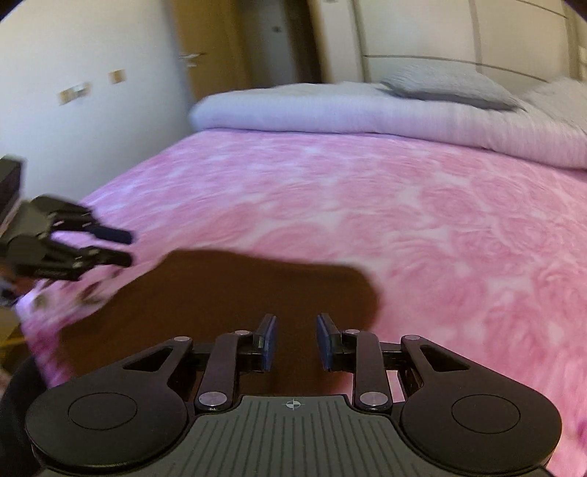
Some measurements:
hey which is further back, the point at (522, 298) or the point at (480, 264)
point at (480, 264)
i need the depth for the point at (366, 52)
I need it in meters. Just the number.
1.501
So which is further, the point at (151, 279) or the point at (451, 346)?
point at (151, 279)
How far does the point at (270, 25) lie from the point of view of this shot (meters)? Just the number.
1.918
I'd like the distance from the camera to the point at (330, 141). I need it in meters. Just the number.
0.741
Compute the norm of the vector from the point at (366, 52) to the point at (451, 346). I need it in meters. Just the number.
2.006
The point at (151, 279) is how far from the point at (330, 141) (meters)? Just the number.
0.608
